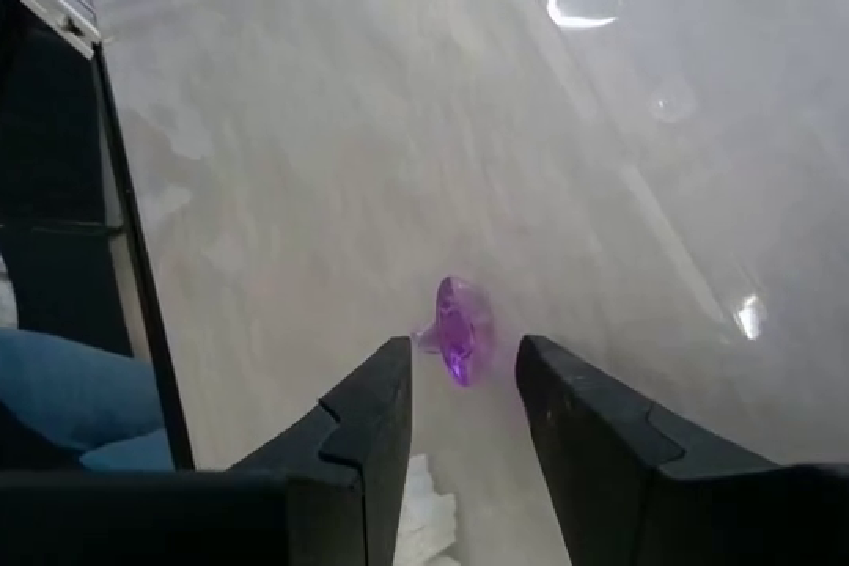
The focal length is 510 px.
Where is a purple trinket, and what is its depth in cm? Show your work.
Position in the image: (459, 332)
Edges: (445, 367), (481, 288)
Size in pixels = sqrt((481 - 445)**2 + (367 - 288)**2) = 87 px
True size ~ 1.9 cm
Depth = focal length * true size / size in pixels = 510 * 1.9 / 87 = 11.1 cm
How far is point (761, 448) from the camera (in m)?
0.07
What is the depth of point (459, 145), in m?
0.11
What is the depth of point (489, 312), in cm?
10.4
